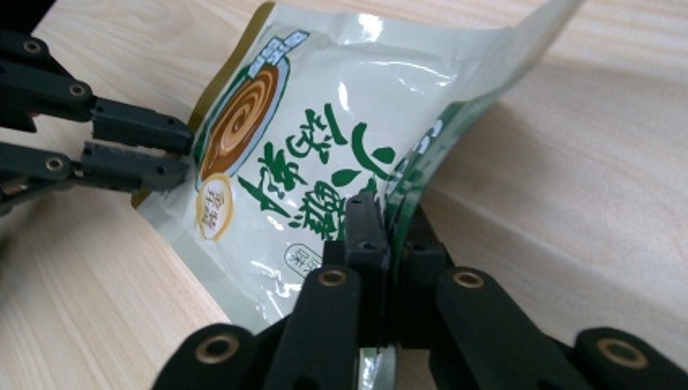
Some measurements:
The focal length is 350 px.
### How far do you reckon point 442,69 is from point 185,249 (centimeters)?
13.2 cm

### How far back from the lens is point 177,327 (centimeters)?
15.0 cm

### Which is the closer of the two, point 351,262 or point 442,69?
point 351,262

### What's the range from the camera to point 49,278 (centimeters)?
19.7 cm

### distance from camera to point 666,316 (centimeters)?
8.9 cm

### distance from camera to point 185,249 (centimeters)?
16.2 cm

